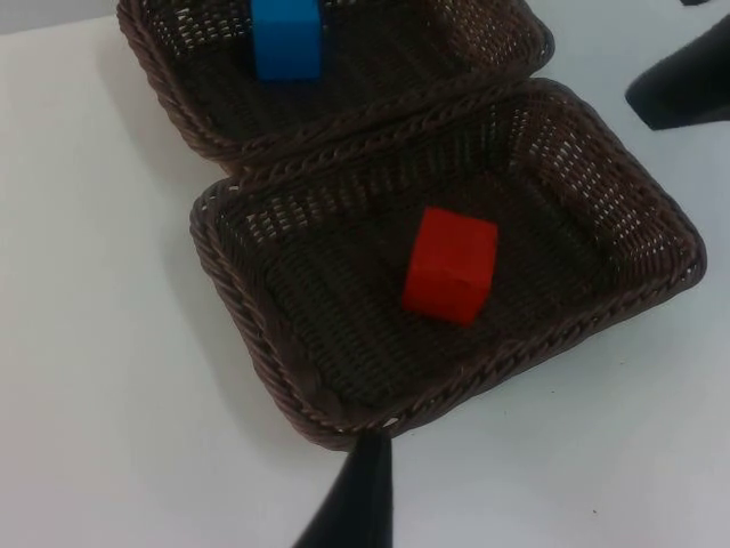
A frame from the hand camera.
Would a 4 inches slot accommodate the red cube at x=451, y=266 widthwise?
Yes.
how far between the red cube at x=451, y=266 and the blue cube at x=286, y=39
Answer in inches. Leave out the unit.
9.1
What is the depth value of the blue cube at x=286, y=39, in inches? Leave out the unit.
20.7
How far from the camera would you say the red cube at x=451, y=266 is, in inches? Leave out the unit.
16.6
